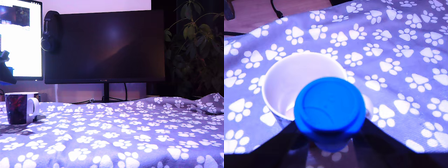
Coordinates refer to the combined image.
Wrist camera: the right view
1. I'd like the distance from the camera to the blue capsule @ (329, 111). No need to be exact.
9cm
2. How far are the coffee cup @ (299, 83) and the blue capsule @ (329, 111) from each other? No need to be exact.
14cm
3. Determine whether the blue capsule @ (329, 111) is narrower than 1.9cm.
no
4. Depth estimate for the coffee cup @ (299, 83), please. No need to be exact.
23cm
